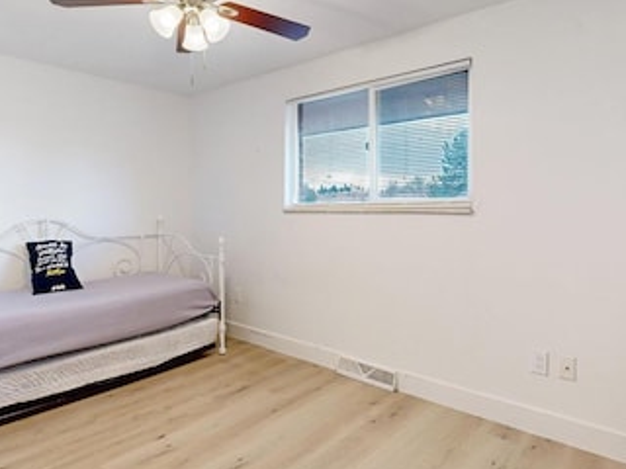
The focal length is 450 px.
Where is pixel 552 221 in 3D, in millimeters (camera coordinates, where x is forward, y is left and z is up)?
(2245, -1165, 71)

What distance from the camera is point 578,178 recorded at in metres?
2.16

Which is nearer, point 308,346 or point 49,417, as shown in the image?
point 49,417

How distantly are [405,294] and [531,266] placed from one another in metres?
0.75

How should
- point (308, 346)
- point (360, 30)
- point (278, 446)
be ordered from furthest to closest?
point (308, 346), point (360, 30), point (278, 446)

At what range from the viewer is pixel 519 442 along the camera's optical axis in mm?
2274

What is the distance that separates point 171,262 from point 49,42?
2.09 m

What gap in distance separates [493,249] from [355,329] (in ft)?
3.58

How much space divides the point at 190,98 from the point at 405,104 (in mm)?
2237

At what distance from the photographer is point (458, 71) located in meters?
2.60

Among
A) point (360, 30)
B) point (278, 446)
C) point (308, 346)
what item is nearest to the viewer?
point (278, 446)

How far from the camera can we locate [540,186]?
2270 mm

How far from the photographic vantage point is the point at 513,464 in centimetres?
209

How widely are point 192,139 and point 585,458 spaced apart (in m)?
3.68

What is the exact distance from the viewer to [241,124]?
12.3ft

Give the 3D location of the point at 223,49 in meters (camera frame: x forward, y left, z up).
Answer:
(2.99, 0.62, 1.28)

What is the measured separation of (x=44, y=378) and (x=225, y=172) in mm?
2092

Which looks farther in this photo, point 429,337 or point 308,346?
point 308,346

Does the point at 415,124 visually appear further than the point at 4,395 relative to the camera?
Yes

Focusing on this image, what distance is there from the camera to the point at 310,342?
132 inches

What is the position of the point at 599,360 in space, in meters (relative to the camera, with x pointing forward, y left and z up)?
(2.16, -1.31, -0.57)

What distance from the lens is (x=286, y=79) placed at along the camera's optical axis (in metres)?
3.38

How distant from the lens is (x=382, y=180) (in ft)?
9.89
